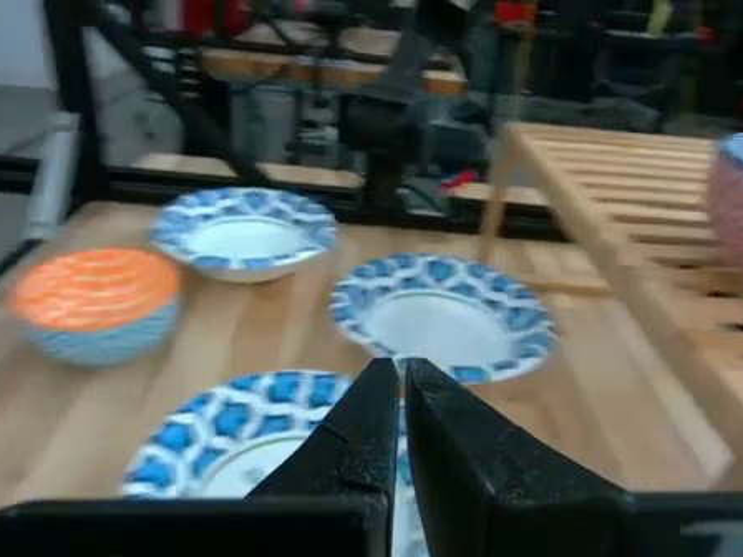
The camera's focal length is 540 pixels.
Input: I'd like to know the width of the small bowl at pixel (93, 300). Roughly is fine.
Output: 12 cm.
